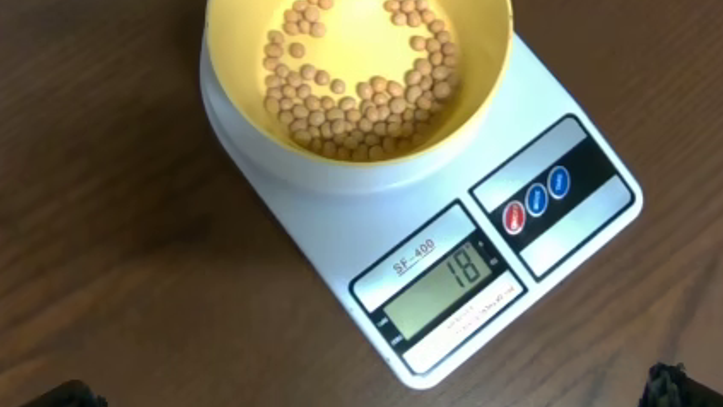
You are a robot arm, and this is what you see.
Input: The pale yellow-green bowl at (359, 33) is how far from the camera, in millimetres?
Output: 262 mm.
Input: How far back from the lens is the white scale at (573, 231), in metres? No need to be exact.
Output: 0.27 m.
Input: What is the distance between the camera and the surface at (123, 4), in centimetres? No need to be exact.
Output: 31 cm.
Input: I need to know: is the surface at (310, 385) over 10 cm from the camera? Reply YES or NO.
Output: YES.
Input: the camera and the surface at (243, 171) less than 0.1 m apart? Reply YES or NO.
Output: NO.
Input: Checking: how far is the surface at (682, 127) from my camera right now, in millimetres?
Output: 298 mm.
